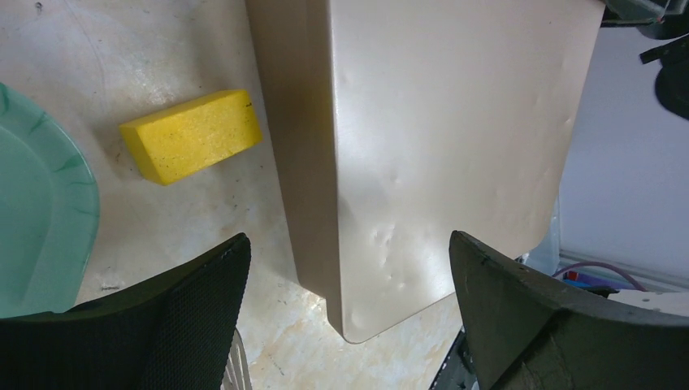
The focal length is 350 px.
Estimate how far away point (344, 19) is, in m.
0.13
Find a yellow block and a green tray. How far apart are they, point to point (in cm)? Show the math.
Yellow block: pixel (178, 140), depth: about 14.0 cm
Green tray: pixel (49, 188), depth: about 12.8 cm
Gap across the image: about 4.7 cm
Depth gap = 14.0 - 12.8 = 1.2 cm
Total distance = sqrt(gap across the image^2 + depth gap^2) = sqrt(4.7^2 + 1.2^2) = 4.9 cm
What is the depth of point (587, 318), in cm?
6.2
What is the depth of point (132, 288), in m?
0.09
